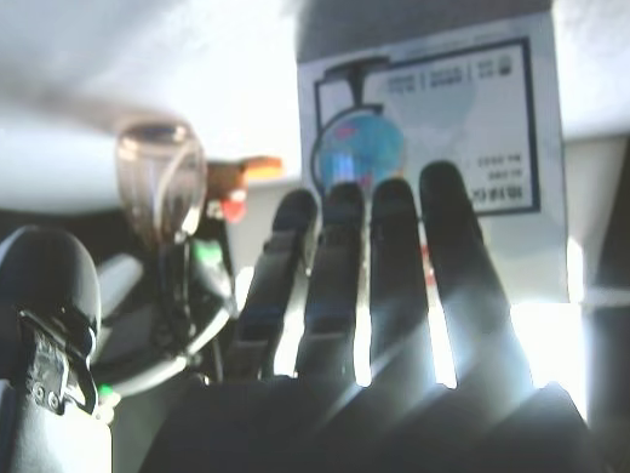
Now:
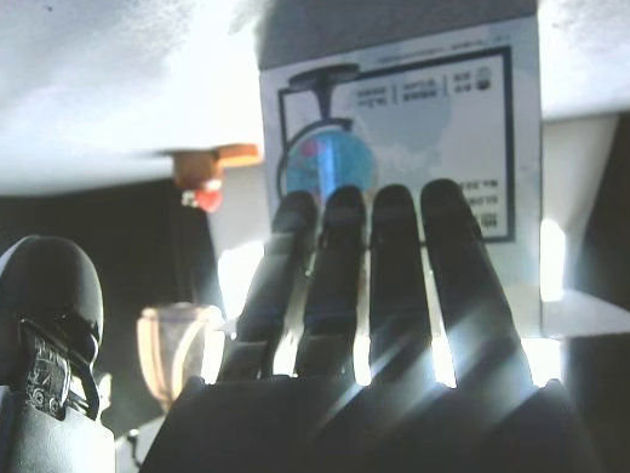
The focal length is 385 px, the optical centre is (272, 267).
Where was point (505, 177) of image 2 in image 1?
[528, 152]
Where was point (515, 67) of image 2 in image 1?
[533, 54]
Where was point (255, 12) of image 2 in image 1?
out of view
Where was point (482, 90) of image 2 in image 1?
[504, 75]
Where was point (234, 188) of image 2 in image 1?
[256, 206]
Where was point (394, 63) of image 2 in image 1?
[422, 54]
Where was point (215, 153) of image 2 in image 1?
[241, 166]
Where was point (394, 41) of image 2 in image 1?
[422, 35]
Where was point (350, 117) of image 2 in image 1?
[381, 102]
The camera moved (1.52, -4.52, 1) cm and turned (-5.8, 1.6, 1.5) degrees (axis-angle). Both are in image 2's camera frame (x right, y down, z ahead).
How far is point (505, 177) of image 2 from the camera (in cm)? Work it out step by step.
In image 1: (528, 152)
Lens distortion: too large to triangulate
Depth ≈ 21.0 cm
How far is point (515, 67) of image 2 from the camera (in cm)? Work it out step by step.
In image 1: (533, 54)
Lens distortion: too large to triangulate
Depth ≈ 20.1 cm
